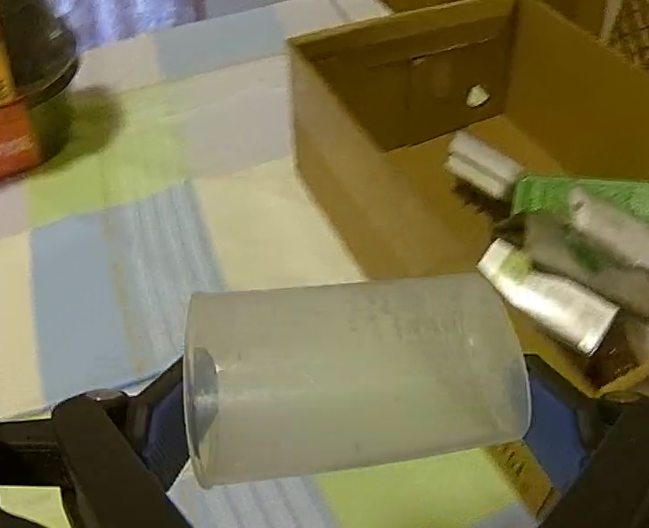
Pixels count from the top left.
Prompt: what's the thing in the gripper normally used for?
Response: It's a cup, normally used for holding drinks.

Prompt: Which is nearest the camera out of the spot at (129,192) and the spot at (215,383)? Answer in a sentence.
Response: Out of the spot at (129,192) and the spot at (215,383), closest to the camera is the spot at (215,383).

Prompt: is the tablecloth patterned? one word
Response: Yes

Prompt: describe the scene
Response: A black gripper with blue pads is holding a translucent plastic cup on its side above a table with a pastel checked cloth. To the right is an open cardboard box with some crumpled wrappers and a green item in it. A dark container with an orange-red item beside it sits at the upper left.

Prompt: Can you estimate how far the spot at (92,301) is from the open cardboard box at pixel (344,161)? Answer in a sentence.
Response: The vector from the open cardboard box at pixel (344,161) to the spot at (92,301) has a length of 20.6 centimeters.

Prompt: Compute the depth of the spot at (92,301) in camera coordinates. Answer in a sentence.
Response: The depth of the spot at (92,301) is 45.9 centimeters.

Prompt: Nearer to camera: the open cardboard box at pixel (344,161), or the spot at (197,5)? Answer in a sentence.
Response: Comparing the open cardboard box at pixel (344,161) with the spot at (197,5), the nearer to the camera is the open cardboard box at pixel (344,161).

